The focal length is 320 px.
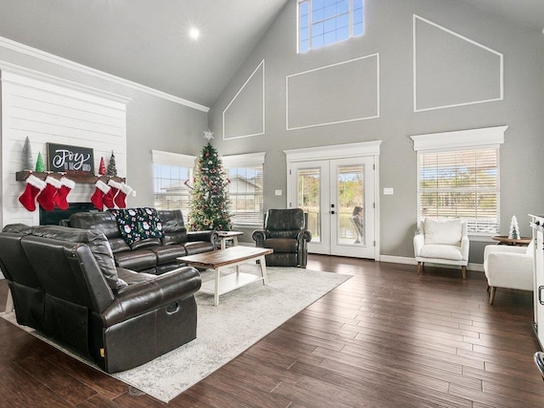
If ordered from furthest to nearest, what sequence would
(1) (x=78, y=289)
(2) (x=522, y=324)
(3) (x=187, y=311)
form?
(2) (x=522, y=324) → (3) (x=187, y=311) → (1) (x=78, y=289)

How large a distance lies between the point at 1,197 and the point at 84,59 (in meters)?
2.81

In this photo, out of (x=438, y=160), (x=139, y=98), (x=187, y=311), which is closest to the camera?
(x=187, y=311)

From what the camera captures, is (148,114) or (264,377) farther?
(148,114)

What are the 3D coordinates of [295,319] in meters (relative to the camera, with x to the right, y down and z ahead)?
(0.24, 1.18, 3.26)

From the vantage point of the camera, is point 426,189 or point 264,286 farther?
point 426,189

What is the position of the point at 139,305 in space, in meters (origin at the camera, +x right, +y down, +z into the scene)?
(-0.94, 0.72, 2.24)

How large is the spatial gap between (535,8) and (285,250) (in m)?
4.87

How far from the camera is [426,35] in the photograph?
18.9 feet

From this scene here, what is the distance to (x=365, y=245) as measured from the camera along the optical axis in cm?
644

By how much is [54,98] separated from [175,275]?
4776 millimetres

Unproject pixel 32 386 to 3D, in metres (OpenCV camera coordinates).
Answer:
(-1.58, 1.20, 2.06)

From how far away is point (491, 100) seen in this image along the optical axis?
5.26 meters

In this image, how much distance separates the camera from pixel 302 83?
23.5 feet

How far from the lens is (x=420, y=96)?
5.84m

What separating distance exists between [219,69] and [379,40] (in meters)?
3.67

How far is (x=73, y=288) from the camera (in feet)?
7.19

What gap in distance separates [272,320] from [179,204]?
209 inches

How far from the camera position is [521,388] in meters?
2.12

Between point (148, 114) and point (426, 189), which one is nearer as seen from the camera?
point (426, 189)

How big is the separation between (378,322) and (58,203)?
16.7 ft

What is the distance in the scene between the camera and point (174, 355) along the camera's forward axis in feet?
8.11

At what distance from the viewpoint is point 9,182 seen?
4.82m
